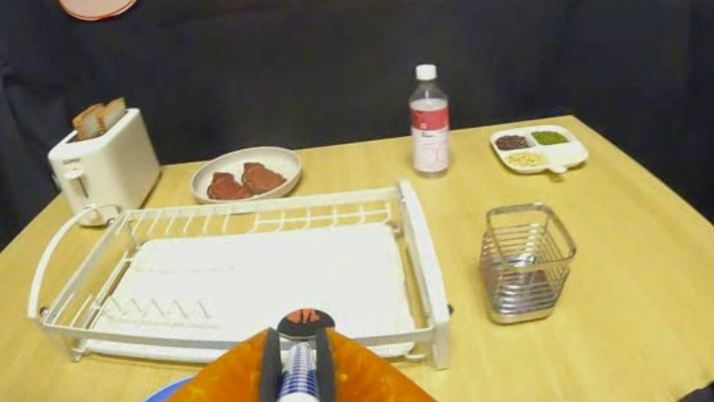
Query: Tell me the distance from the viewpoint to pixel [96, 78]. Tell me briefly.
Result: That's 32.2 inches.
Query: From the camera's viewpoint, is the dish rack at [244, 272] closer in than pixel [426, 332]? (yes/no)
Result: no
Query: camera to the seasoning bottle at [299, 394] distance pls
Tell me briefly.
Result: Close to 4.1 inches.
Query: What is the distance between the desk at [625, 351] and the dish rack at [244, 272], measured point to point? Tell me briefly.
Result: I'd say 17.0 inches.
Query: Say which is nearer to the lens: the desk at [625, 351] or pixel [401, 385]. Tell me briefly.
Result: Looks like pixel [401, 385].
